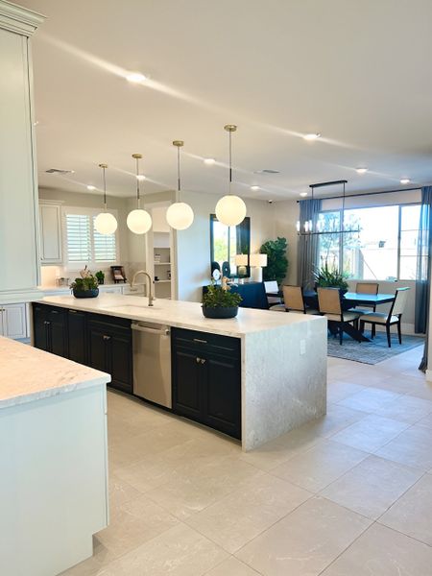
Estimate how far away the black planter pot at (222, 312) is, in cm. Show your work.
Opposite edges: (202, 312), (237, 312)
Actual span ≈ 31.0 cm
Span in pixels = 237 - 202 = 35 px
Focal length ≈ 420 px
Distance from the camera = focal length · actual span / span in pixels = 420 · 31.0 / 35 = 372.0 cm
